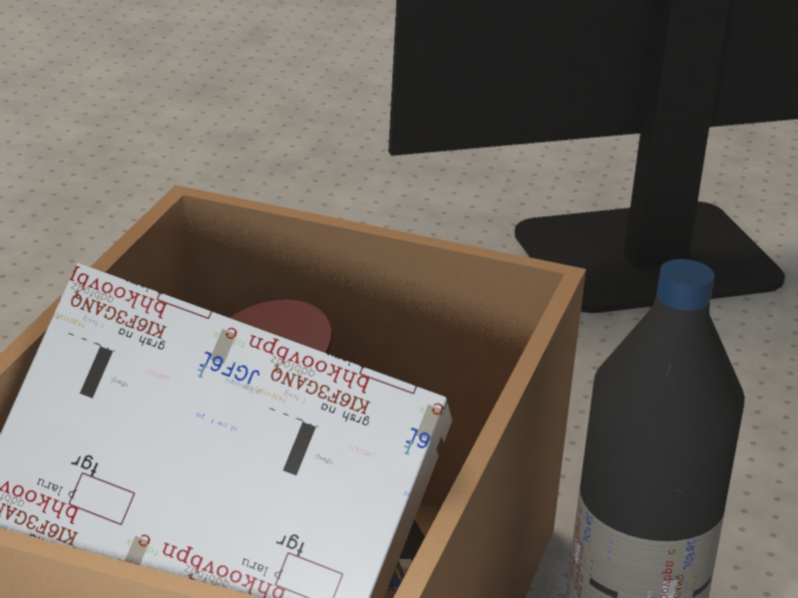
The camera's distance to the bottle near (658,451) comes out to 0.97 m.
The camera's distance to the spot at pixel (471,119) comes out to 1.48 m.
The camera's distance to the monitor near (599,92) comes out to 1.50 m.
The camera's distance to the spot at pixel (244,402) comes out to 0.92 m.
